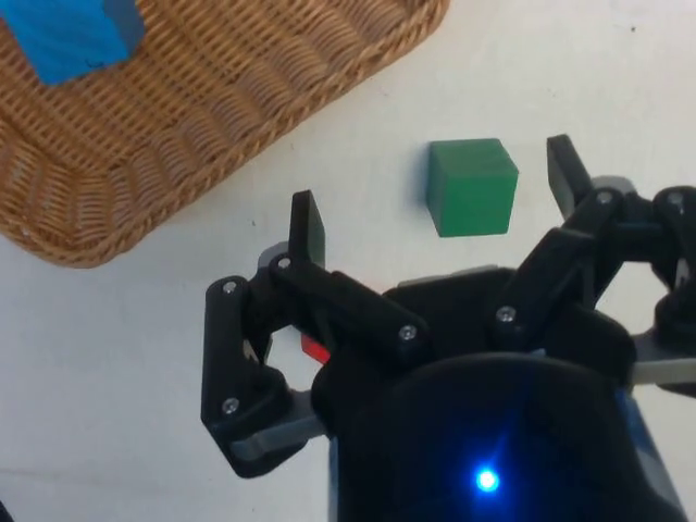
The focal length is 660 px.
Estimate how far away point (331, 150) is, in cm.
46.1
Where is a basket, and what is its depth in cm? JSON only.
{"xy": [218, 120], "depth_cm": 40.0}
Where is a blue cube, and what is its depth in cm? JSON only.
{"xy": [71, 34], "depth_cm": 32.9}
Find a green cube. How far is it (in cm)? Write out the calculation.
Location: (471, 187)
Edges: (468, 139), (473, 235)
Size in the image = sqrt((473 - 468)**2 + (235 - 139)**2) = 96 px
Physical size ~ 6.7 cm
Distance = focal length * physical size / size in the image = 660 * 6.7 / 96 = 46.1 cm
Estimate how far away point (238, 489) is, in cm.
68.6
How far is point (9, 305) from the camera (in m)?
0.511
